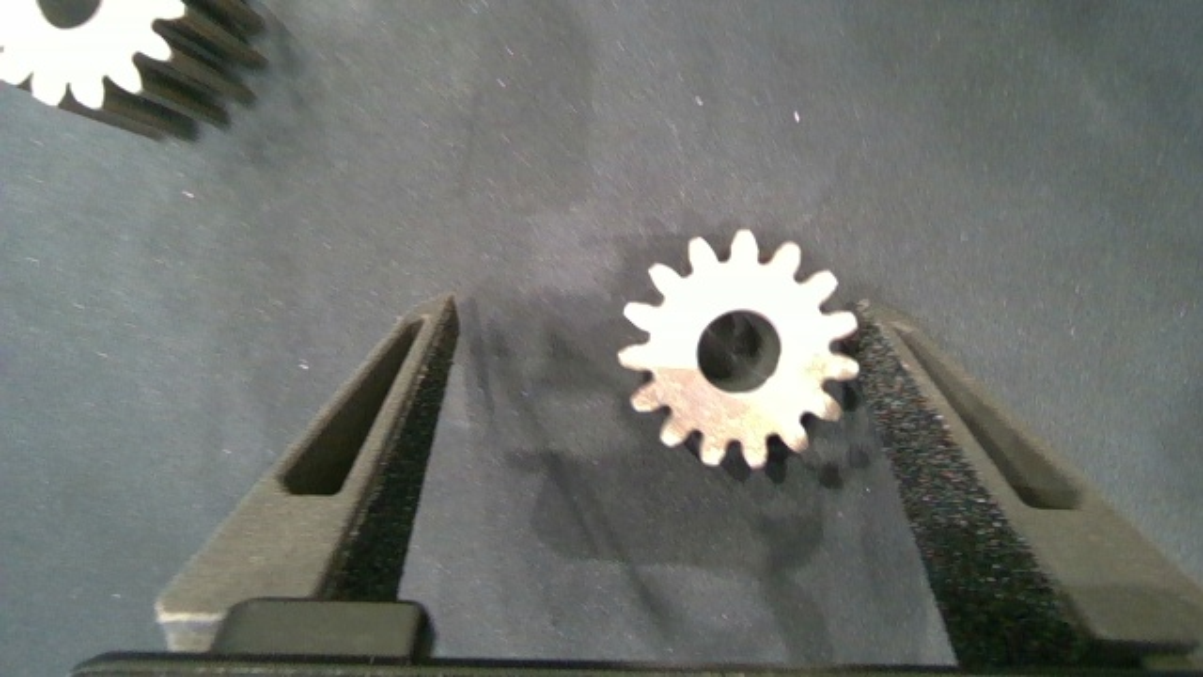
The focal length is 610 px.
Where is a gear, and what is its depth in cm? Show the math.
Pixel: (728, 405)
Endpoints: (670, 409), (823, 271)
Apparent size = √((823 - 670)² + (409 - 271)²) = 206 px
Physical size ≈ 3.7 cm
Distance from the camera = focal length × physical size / apparent size = 610 × 3.7 / 206 = 11.0 cm
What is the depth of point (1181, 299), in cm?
12.8
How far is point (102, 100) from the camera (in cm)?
11.2
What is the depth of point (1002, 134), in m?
0.127
